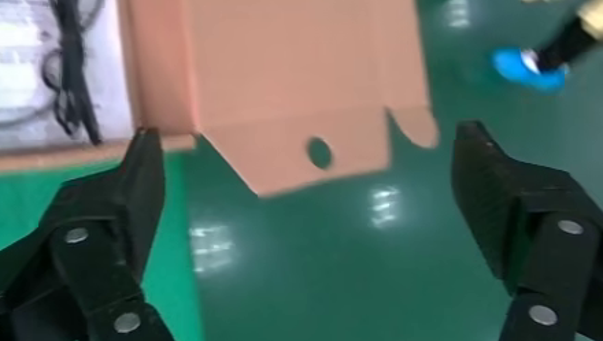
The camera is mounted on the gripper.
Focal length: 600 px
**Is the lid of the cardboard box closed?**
No, the lid is open and folded back.

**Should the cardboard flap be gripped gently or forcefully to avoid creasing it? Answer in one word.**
Gently

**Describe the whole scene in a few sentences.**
A brown cardboard box lies open on a shiny dark green surface, with a black cord in its upper-left part and a brighter green area below it. Two black gripper fingers reach in from the left and right sides. A blurry blue and black object is near the upper-right corner, and light reflects off the surface in several spots.

**Compute the norm of the vector from the spot at (89,282) to the box seen at (311,160). (Unit: centimetres) Leave out the unit.**
30.3

**Is the spot at (214,96) nearer the camera than the spot at (48,260) is?**
No

**distance from camera to the box seen at (311,160), in centimetres? Leave out the unit.**
39.5

